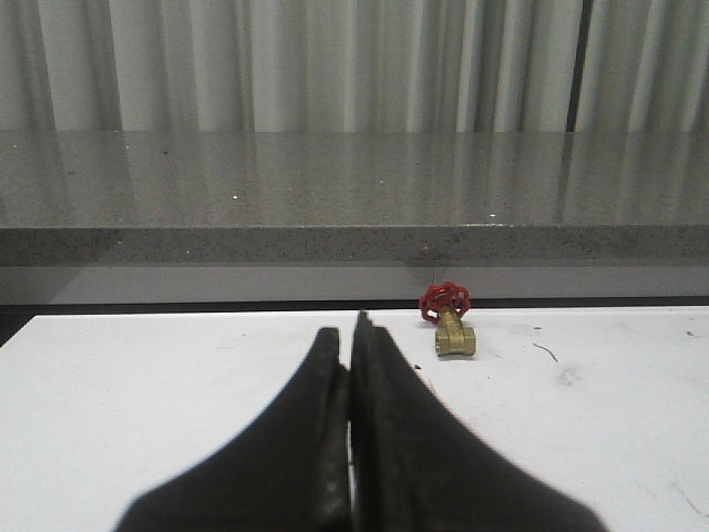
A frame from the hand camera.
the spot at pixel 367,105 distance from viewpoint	1154 mm.
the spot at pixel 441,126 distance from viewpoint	1181 mm.
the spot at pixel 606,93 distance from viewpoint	1172 mm.
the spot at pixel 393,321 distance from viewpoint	556 mm.
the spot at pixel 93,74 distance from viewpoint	1117 mm.
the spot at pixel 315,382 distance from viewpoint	95 mm.
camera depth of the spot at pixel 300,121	1161 mm.
